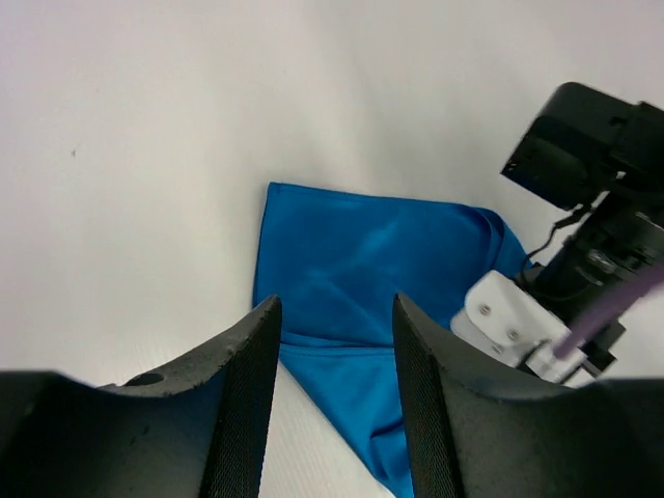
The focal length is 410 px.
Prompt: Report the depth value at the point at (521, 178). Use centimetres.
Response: About 26.6 centimetres

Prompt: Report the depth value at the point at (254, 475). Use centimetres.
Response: About 10.6 centimetres

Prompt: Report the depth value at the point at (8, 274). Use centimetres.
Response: About 29.3 centimetres

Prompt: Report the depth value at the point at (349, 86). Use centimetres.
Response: About 39.7 centimetres

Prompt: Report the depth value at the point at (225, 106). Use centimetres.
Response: About 36.1 centimetres

